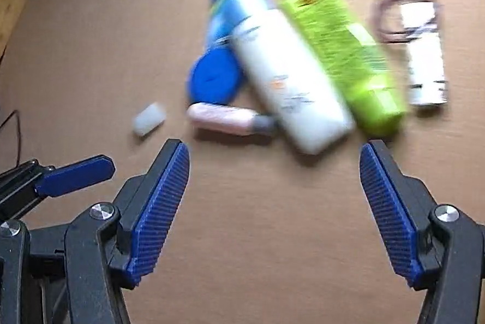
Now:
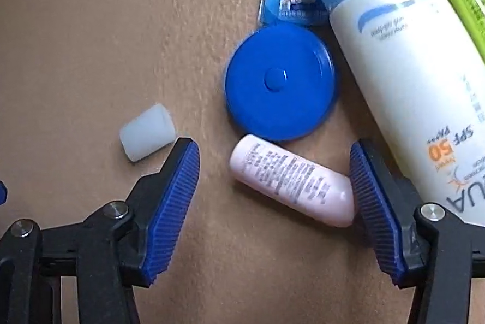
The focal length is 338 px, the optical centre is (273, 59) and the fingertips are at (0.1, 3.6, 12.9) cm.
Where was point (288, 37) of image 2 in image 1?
[217, 55]
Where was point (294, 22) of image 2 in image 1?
[221, 48]
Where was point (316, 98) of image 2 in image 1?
[231, 79]
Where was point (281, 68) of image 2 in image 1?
[213, 69]
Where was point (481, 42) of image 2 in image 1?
[311, 38]
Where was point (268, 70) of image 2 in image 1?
[207, 71]
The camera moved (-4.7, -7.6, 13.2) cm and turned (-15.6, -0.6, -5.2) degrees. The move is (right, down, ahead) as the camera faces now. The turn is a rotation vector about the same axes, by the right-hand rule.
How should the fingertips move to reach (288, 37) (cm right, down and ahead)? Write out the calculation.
In image 1: (217, 55)
Lens distortion: small
Without the rotation = (217, 55) rotated by (15.6, 0.6, 5.2) degrees = (223, -45)
Disparity in y = -45 - 37 = -82 px
Pixels from centre = -45 - 59 = -104 px
Depth = (focal length * move down - pixels from centre * move ahead) / disparity = (338 * (-7.6) - (-104) * 13.2) / (-82) = (-2568.8 - (-1372.8)) / (-82) = -1196 / (-82) = 14.6 cm
Right of the camera = (x - centre x) * depth / focal length = (288 - 273) * 14.6 / 338 = 0.6 cm
Down from the camera = (y - centre y) * depth / focal length = (37 - 59) * 14.6 / 338 = -1.0 cm
Offset = (right, down, depth) - fingertips = (0.6, -1.0, 14.6) - (0.1, 3.6, 12.9) = (0.5, -4.6, 1.7) cm
Would the fingertips close on that exact spot? no
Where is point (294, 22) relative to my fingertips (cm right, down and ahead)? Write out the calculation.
In image 1: (221, 48)
Lens distortion: small
Without the rotation = (221, 48) rotated by (15.6, 0.6, 5.2) degrees = (228, -52)
Disparity in y = -52 - 22 = -74 px
Pixels from centre = -52 - 59 = -111 px
Depth = (focal length * move down - pixels from centre * move ahead) / disparity = (338 * (-7.6) - (-111) * 13.2) / (-74) = (-2568.8 - (-1465.2)) / (-74) = -1103.6 / (-74) = 14.9 cm
Right of the camera = (x - centre x) * depth / focal length = (294 - 273) * 14.9 / 338 = 0.9 cm
Down from the camera = (y - centre y) * depth / focal length = (22 - 59) * 14.9 / 338 = -1.6 cm
Offset = (right, down, depth) - fingertips = (0.9, -1.6, 14.9) - (0.1, 3.6, 12.9) = (0.8, -5.2, 2.0) cm
Would the fingertips close on that exact spot? no
